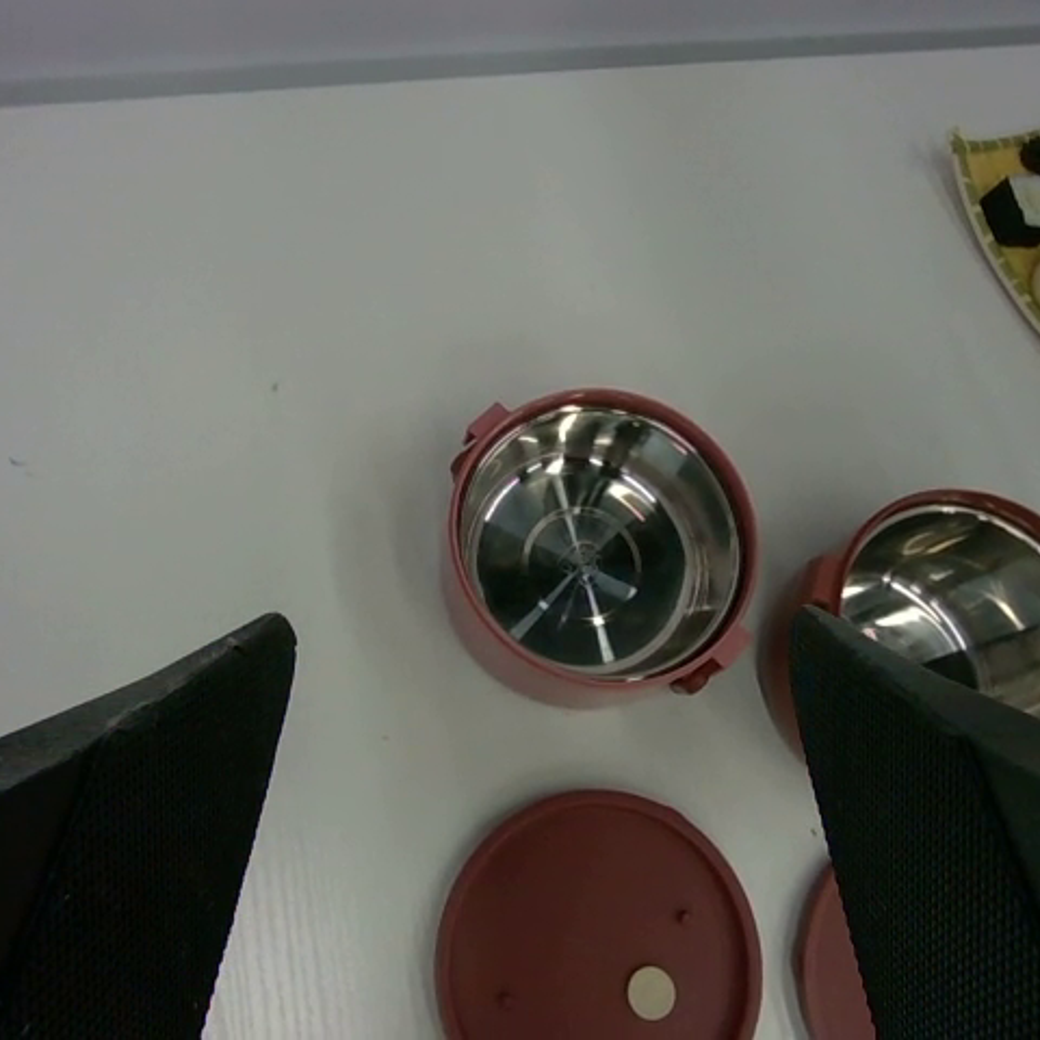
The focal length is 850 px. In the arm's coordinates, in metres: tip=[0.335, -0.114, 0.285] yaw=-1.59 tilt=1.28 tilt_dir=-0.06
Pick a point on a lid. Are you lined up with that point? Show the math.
Lid: pixel (599, 921)
Spot straight below the gripper: (453, 783)
Offset right in the picture ≈ 0.068 m
Offset up in the picture ≈ -0.061 m
Picture right, in the arm's axes = (cos(yaw), sin(yaw)) = (cos(-1.59), sin(-1.59)) = (-0.019, -1.000)
Picture up, in the arm's axes = (-sin(yaw), cos(yaw)) = (1.000, -0.019)
Move = offset right × picture right + offset up × picture up = 0.068 × (-0.019, -1.000) + (-0.061) × (1.000, -0.019) = (-0.062, -0.067) m
Goal = tip + move = (0.335, -0.114) + (-0.062, -0.067) = (0.273, -0.181) m
Distance to move = √((-0.062)² + (-0.067)²) = 0.091 m
Lined up (within 0.02 m)? 0.091 ≥ 0.02, so no
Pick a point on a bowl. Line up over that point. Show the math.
Bowl: pixel (603, 518)
Spot straight below the gripper: (453, 783)
Offset right in the picture ≈ 0.071 m
Offset up in the picture ≈ 0.129 m
Picture right, in the arm's axes = (cos(yaw), sin(yaw)) = (cos(-1.59), sin(-1.59)) = (-0.019, -1.000)
Picture up, in the arm's axes = (-sin(yaw), cos(yaw)) = (1.000, -0.019)
Move = offset right × picture right + offset up × picture up = 0.071 × (-0.019, -1.000) + 0.129 × (1.000, -0.019) = (0.128, -0.073) m
Goal = tip + move = (0.335, -0.114) + (0.128, -0.073) = (0.463, -0.187) m
Distance to move = √(0.128² + (-0.073)²) = 0.147 m
Already lined up (within 0.02 m)? 0.147 ≥ 0.02, so no
